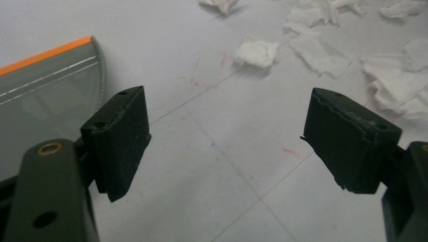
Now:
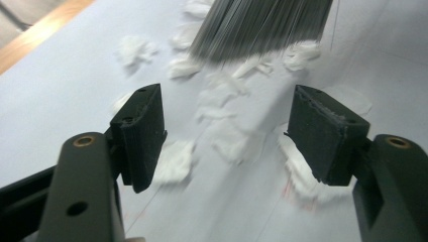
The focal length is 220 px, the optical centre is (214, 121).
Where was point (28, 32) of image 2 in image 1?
out of view
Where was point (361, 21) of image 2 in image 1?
out of view
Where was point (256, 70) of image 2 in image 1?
[350, 9]
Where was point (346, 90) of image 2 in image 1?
out of view
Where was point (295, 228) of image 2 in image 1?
hidden
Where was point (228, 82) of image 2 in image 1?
[322, 8]
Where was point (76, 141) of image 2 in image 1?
on the gripper
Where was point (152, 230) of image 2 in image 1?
[223, 102]
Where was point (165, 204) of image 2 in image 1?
[239, 85]
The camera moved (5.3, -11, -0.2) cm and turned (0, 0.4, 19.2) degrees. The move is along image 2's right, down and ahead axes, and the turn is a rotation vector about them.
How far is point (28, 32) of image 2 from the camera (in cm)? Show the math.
In image 1: out of view, so can't triangulate
Depth ≈ 38.4 cm
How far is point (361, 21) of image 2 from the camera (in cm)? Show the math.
In image 1: out of view, so can't triangulate
Depth ≈ 25.5 cm
